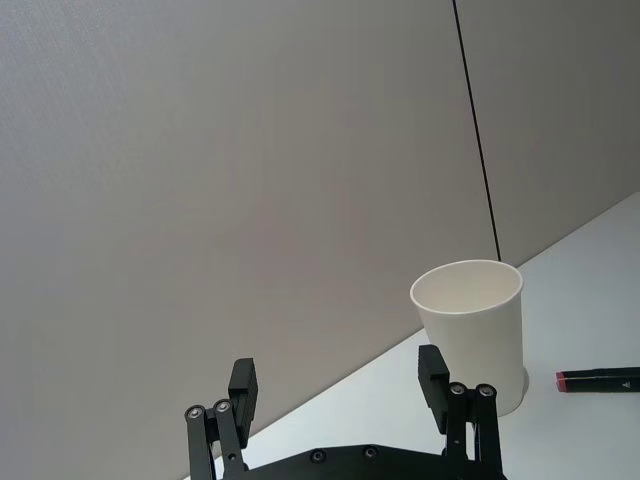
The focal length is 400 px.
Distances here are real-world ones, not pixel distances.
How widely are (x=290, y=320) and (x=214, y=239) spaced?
0.111 m

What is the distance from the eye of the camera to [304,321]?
15.61 inches

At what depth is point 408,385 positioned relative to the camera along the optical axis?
38.8cm

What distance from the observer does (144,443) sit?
33.6 centimetres

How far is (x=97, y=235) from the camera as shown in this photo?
0.995ft

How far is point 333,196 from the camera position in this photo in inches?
15.56

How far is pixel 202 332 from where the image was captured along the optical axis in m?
0.350

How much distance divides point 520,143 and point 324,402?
403 mm

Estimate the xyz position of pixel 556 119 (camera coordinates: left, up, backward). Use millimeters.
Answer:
(-322, 157, -535)

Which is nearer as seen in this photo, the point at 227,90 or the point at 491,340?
the point at 491,340

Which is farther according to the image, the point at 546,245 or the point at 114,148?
the point at 546,245

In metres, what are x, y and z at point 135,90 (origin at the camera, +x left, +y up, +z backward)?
(0.144, 0.112, -0.304)

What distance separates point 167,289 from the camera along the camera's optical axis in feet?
1.089

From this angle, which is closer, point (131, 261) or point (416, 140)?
point (131, 261)

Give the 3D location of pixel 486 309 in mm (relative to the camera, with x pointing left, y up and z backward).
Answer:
(-118, -54, -280)

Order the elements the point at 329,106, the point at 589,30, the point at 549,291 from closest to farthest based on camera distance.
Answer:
the point at 329,106, the point at 549,291, the point at 589,30

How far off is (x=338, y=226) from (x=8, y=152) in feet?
0.897

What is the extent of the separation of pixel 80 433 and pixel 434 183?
1.361 feet

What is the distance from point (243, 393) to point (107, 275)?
200 mm

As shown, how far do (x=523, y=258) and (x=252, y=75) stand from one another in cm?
43.4

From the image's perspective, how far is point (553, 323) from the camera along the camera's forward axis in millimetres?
412

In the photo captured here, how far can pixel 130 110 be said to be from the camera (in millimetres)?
303

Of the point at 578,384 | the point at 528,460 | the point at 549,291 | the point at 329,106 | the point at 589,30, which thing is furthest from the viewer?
the point at 589,30
